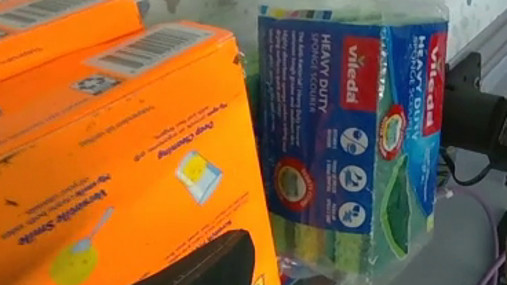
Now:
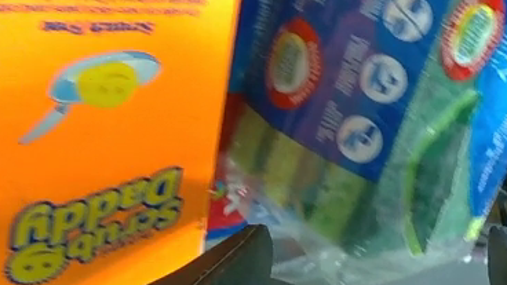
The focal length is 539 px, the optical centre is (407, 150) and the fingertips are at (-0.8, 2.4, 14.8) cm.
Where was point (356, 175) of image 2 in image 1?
[355, 233]
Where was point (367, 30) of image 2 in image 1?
[333, 155]
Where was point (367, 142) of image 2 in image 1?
[356, 214]
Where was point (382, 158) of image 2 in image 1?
[368, 220]
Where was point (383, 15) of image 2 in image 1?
[340, 144]
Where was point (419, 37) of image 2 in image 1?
[364, 150]
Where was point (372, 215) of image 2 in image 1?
[372, 250]
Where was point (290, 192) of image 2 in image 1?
[317, 253]
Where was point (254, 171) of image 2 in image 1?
[288, 248]
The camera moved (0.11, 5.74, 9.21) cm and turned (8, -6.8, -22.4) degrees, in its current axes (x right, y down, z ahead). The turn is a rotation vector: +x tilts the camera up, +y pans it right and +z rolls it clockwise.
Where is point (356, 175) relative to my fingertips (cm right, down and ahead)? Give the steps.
Same point in image 1: (355, 233)
Lens distortion: small
With the camera's turn undone = (355, 233) rotated by (-8, 6.8, 22.4) degrees = (374, 295)
Shift in y = 295 − 175 = 120 px
Pixels from centre = 295 − 150 = 145 px
Depth = (focal length × move down − pixels from centre × move ahead) ÷ shift = (539 × 5.74 − 145 × 9.21) ÷ 120 = (3093.86 − 1335.45) ÷ 120 = 1758.41 ÷ 120 = 14.7 cm
Right of the camera = (x − centre x) × depth ÷ focal length = (356 − 407) × 14.7 ÷ 539 = -1.4 cm
Down from the camera = (y − centre y) × depth ÷ focal length = (175 − 150) × 14.7 ÷ 539 = 0.7 cm
From the fingertips = (right, down, depth) − fingertips = (-1.4, 0.7, 14.7) − (-0.8, 2.4, 14.8) = (-0.6, -1.7, -0.1) cm
Is that point where the fingertips would close? maybe
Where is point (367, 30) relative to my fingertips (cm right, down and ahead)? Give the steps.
Same point in image 1: (333, 155)
Lens distortion: small
With the camera's turn undone = (333, 155) rotated by (-8, 6.8, 22.4) degrees = (385, 212)
Shift in y = 212 − 30 = 182 px
Pixels from centre = 212 − 150 = 62 px
Depth = (focal length × move down − pixels from centre × move ahead) ÷ shift = (539 × 5.74 − 62 × 9.21) ÷ 182 = (3093.86 − 571.02) ÷ 182 = 2522.84 ÷ 182 = 13.9 cm
Right of the camera = (x − centre x) × depth ÷ focal length = (367 − 407) × 13.9 ÷ 539 = -1.0 cm
Down from the camera = (y − centre y) × depth ÷ focal length = (30 − 150) × 13.9 ÷ 539 = -3.1 cm
From the fingertips = (right, down, depth) − fingertips = (-1.0, -3.1, 13.9) − (-0.8, 2.4, 14.8) = (-0.2, -5.5, -0.9) cm
Is that point where the fingertips would close? no
